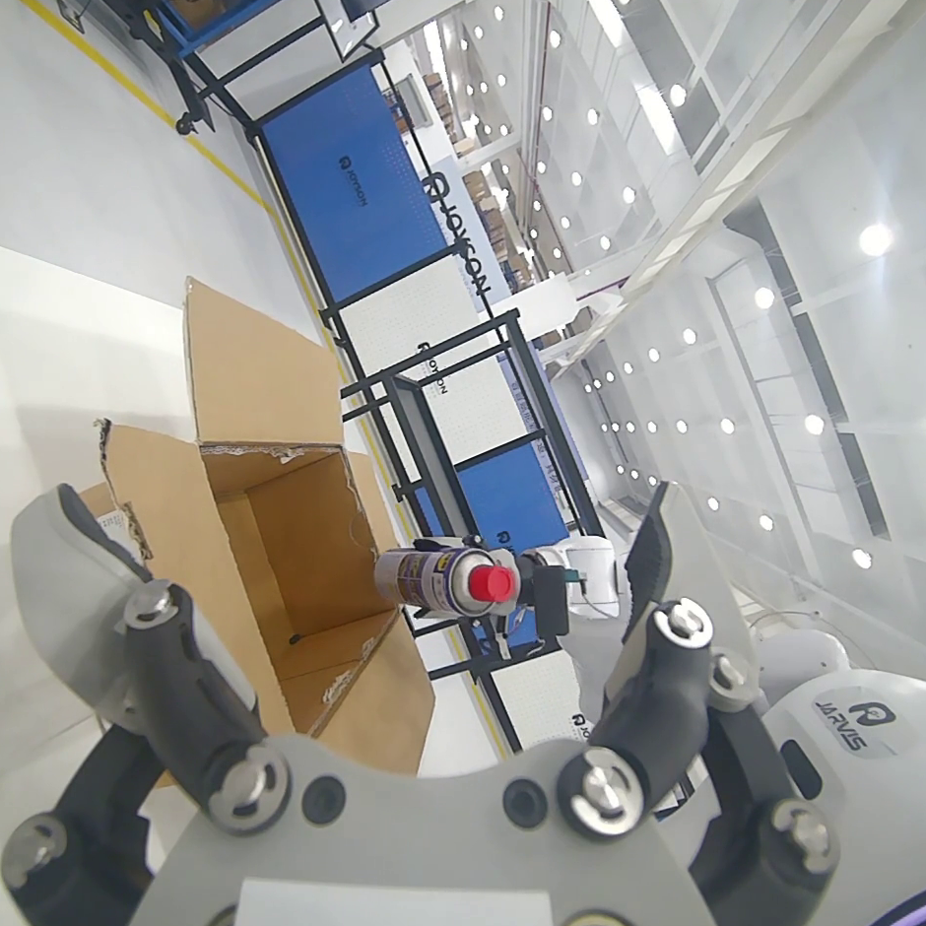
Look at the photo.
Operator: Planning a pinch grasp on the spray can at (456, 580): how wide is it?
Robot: approximately 6.2 cm
